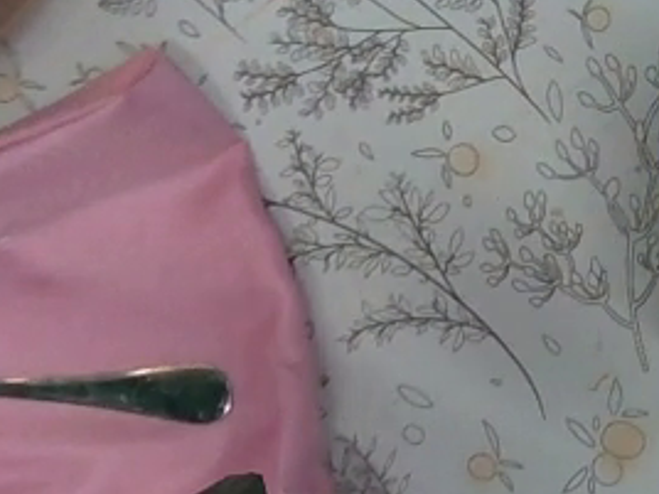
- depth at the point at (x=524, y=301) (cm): 27.6
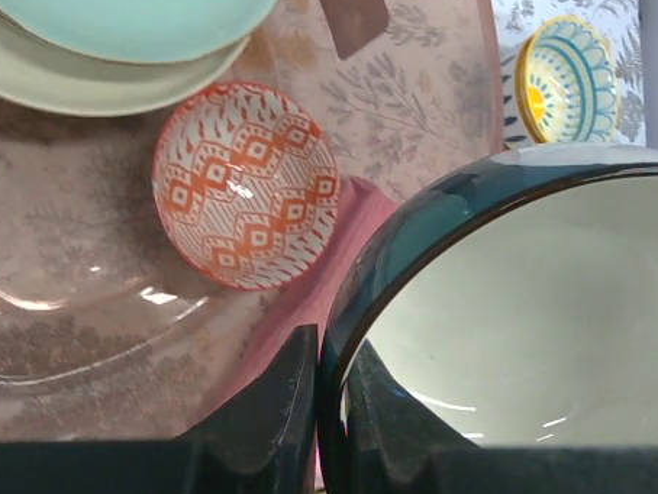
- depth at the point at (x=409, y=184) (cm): 46.4
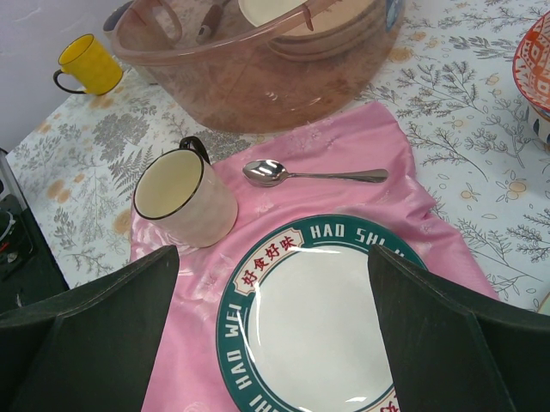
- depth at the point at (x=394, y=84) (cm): 41.9
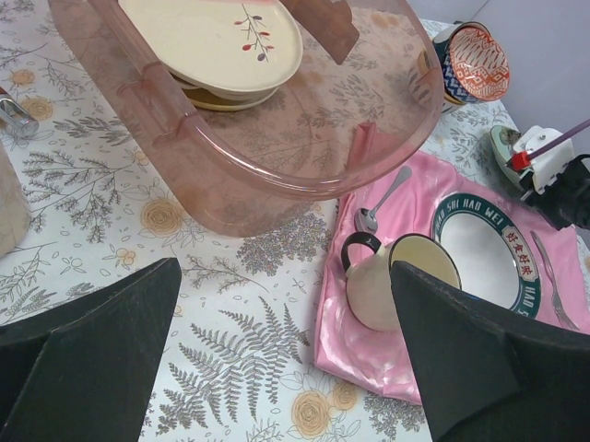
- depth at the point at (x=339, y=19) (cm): 46.2
